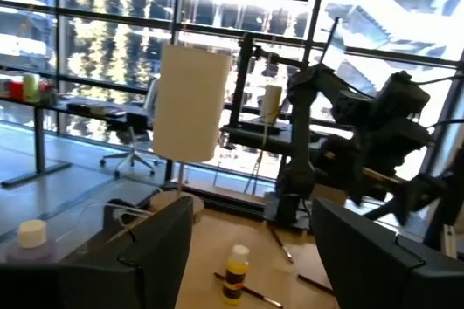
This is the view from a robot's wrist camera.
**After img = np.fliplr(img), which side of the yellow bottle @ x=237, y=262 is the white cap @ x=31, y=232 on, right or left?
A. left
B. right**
B. right

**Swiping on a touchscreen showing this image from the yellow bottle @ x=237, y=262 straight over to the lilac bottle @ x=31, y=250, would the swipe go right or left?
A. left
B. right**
A. left

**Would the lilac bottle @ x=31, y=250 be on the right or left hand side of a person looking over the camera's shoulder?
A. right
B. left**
B. left

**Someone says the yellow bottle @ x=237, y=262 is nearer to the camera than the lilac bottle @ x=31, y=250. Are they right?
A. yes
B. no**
B. no

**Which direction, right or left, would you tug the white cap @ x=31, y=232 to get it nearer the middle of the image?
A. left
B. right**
B. right

